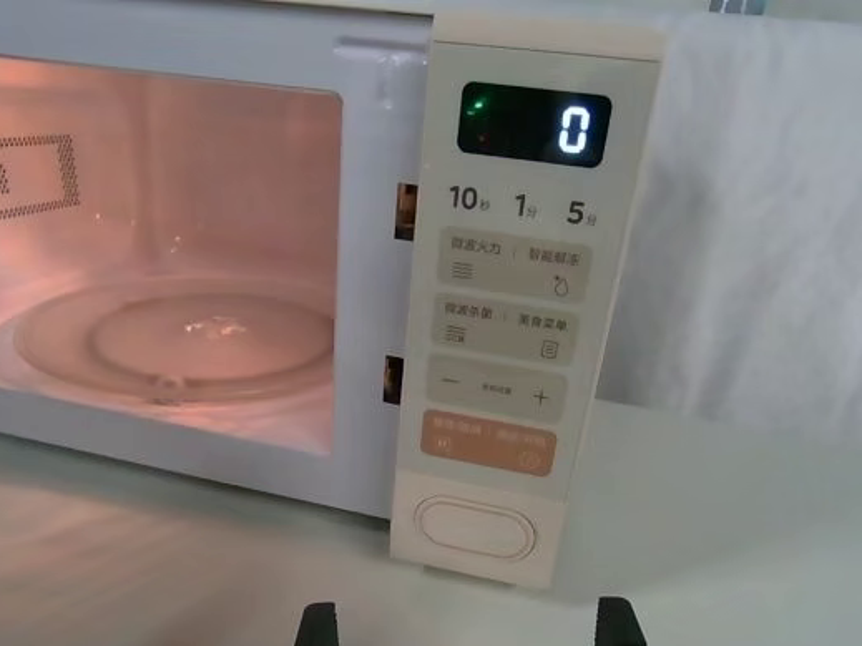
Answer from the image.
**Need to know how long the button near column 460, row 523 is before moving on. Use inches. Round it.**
about 2 inches

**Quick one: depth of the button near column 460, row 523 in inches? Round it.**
about 12 inches

